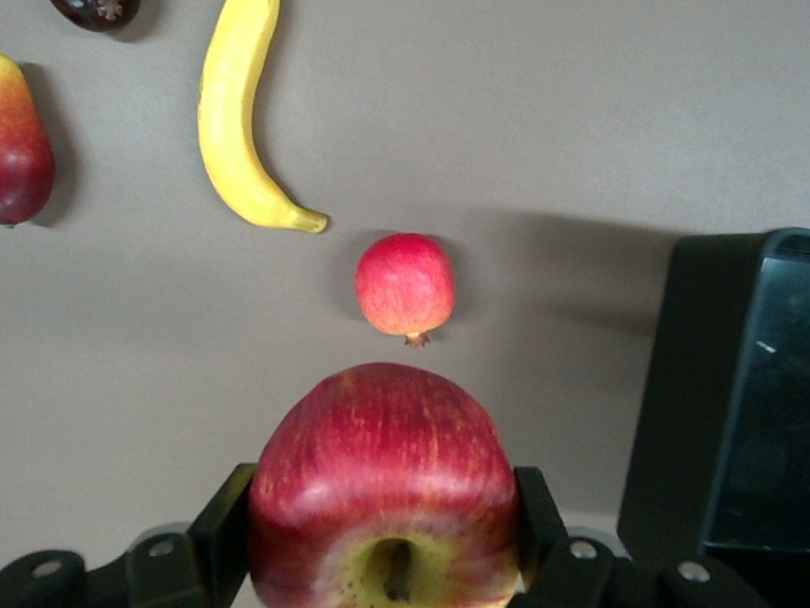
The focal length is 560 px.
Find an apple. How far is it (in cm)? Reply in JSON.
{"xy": [384, 502], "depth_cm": 11.8}
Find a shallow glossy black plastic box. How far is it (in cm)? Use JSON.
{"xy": [800, 519], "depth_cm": 49.6}
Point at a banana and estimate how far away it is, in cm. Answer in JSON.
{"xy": [237, 52], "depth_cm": 39.3}
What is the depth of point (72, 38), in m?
0.423
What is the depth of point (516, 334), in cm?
47.7
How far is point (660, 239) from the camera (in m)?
0.459
